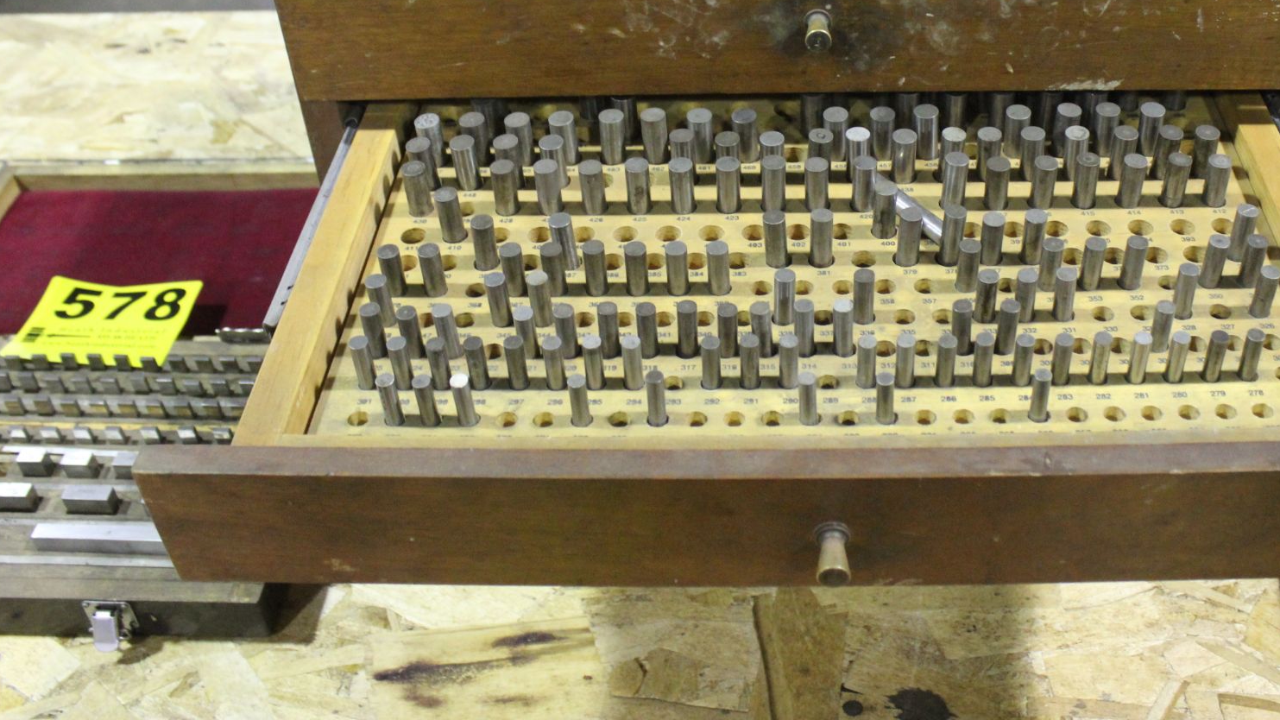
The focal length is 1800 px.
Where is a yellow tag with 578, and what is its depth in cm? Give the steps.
Pixel: (106, 321)
Endpoints: (12, 337), (189, 311)
Size in pixels = sqrt((189 - 12)^2 + (337 - 311)^2) = 179 px
Actual size ≈ 8.9 cm
Distance from the camera = focal length * actual size / size in pixels = 1800 * 8.9 / 179 = 89.5 cm
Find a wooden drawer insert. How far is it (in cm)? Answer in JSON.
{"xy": [844, 469], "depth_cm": 59.6}
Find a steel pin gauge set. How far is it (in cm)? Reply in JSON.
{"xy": [824, 173], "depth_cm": 72.1}
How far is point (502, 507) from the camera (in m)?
0.61
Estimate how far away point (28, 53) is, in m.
1.15
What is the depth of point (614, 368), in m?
0.68
